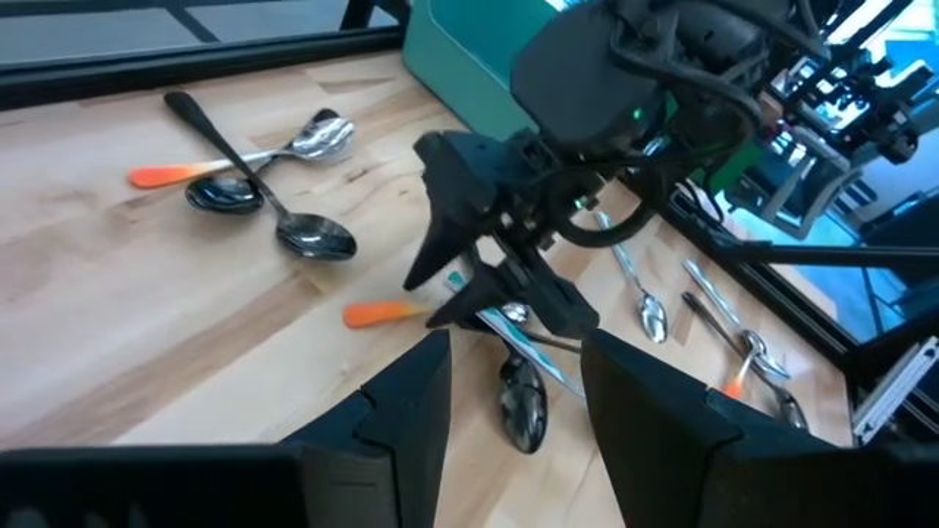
Query: Where does the orange handle @ (363,314) sit laterally compared with the fingertips? Round it.
Result: 3 inches left
Query: In the direction the gripper is pointing, how far off is the spoon @ (314,236)? Round it.
Result: 9 inches
Query: Do I correct left or right to get aligned with the spoon @ (314,236)?
Result: left
Query: The orange handle @ (363,314): how far in front of the fingers, along the direction the hand points? Round it.
Result: 8 inches
